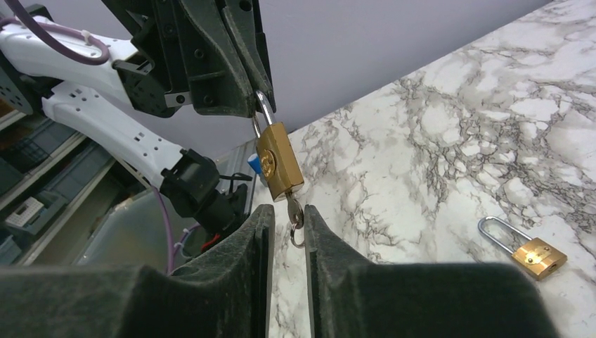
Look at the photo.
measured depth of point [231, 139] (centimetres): 79.6
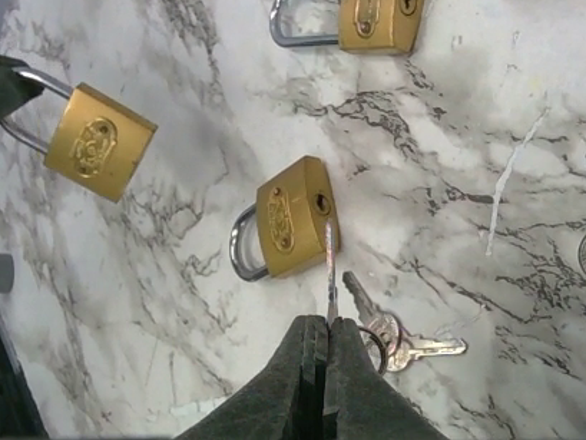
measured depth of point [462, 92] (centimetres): 18.3
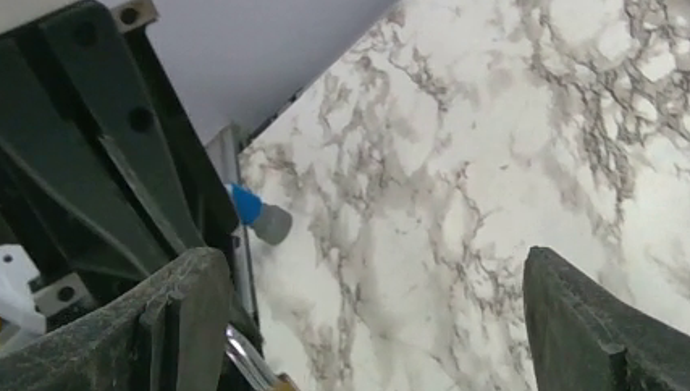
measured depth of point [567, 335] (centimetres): 10.6
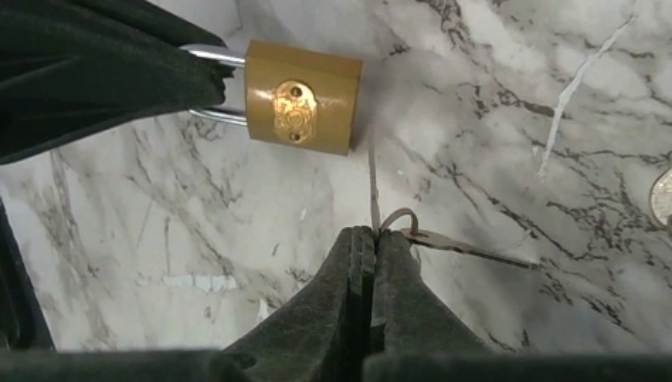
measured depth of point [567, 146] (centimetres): 14.3
